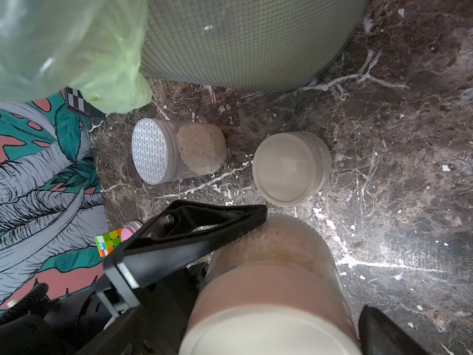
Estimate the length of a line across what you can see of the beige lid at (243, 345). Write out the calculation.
Real size: about 6.8 cm
Edge pixels: (181, 345), (358, 345)
Size in pixels = 358 - 181 = 177 px
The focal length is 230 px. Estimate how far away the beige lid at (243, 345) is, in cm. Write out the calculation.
Depth = focal length * real size / size in pixels = 230 * 6.8 / 177 = 8.8 cm
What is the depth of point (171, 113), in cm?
44.3
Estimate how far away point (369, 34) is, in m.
0.251
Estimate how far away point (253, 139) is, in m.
0.356
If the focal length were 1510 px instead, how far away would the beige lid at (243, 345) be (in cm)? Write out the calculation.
Depth = focal length * real size / size in pixels = 1510 * 6.8 / 177 = 58.0 cm
